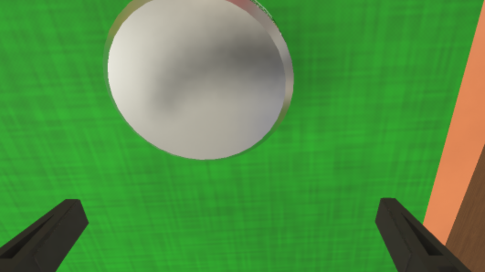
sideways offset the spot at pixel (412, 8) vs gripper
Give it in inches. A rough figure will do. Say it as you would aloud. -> Right: three inches
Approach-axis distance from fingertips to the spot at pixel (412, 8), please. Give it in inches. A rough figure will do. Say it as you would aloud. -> Three inches
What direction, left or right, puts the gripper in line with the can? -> Left
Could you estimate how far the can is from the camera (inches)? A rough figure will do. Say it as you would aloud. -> Five inches
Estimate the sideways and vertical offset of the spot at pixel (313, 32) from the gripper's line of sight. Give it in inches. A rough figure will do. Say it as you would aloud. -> Right: two inches / up: two inches
